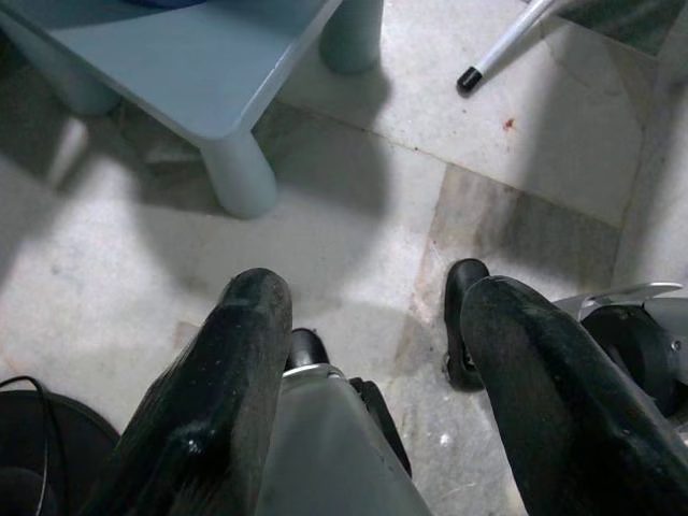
How far away from the viewer does the spot at [363, 274] sit? (Unit: cm) Roughly is fine.
Answer: roughly 65 cm
How far away from the viewer does the spot at [432, 323] sit? (Unit: cm) Roughly is fine.
Answer: roughly 66 cm
How far away from the viewer does the spot at [240, 327] sit? (Unit: cm) Roughly is fine.
Answer: roughly 7 cm
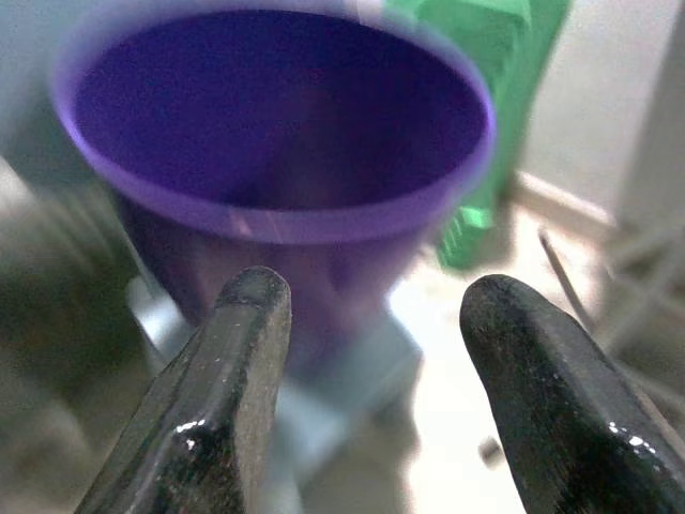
How far away from the viewer does the spot at [375, 365] sit? (Unit: cm) Roughly is fine.
Answer: roughly 50 cm
How far away from the viewer does the spot at [541, 190] sit? (Unit: cm) Roughly is fine.
Answer: roughly 105 cm
How far away from the viewer does the spot at [415, 336] sit? (Unit: cm) Roughly is fine.
Answer: roughly 53 cm
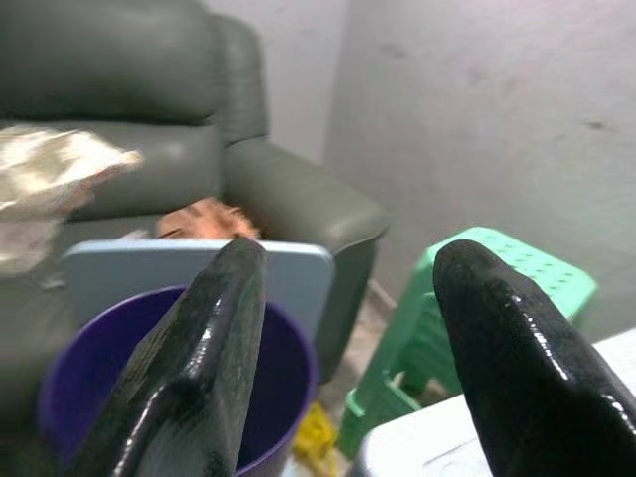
How far away from the viewer does the spot at [255, 322] sit? (Unit: cm) Roughly is fine.
Answer: roughly 9 cm
How far away from the viewer does the spot at [375, 390] sit? (Unit: cm) Roughly is fine.
Answer: roughly 86 cm
How far away from the viewer does the spot at [557, 252] sit? (Unit: cm) Roughly is fine.
Answer: roughly 87 cm
